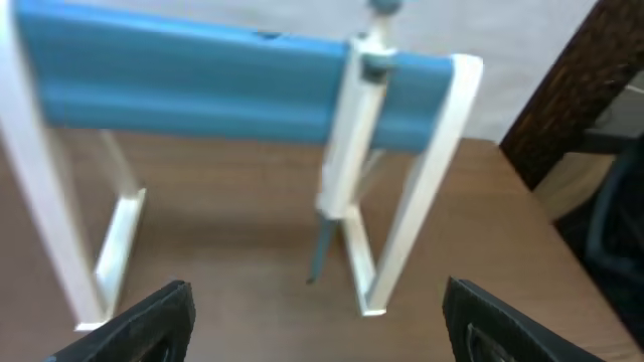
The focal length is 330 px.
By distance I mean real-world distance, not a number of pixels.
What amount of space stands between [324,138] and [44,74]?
174 millimetres

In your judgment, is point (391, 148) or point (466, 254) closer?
point (391, 148)

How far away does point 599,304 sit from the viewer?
46.2 cm

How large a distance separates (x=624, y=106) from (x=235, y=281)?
3.275ft

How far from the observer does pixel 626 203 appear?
68.3cm

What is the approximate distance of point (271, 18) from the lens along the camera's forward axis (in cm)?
45.9

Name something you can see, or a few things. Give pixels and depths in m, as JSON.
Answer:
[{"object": "pipette", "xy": [347, 151], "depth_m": 0.227}, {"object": "stand", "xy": [202, 80], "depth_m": 0.207}]

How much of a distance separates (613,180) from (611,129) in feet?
0.70

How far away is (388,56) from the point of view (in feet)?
0.67

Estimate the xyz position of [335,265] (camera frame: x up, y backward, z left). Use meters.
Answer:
(-0.105, -0.418, -0.020)

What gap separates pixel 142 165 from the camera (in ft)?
1.51

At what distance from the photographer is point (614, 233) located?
686mm

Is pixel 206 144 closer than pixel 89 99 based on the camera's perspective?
No

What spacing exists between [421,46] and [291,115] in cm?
38.6

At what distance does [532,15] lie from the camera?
0.52m

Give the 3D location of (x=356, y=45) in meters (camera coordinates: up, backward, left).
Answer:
(0.086, -0.205, -0.023)

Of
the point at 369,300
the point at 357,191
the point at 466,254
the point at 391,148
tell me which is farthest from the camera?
the point at 466,254

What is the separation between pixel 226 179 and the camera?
1.560 feet
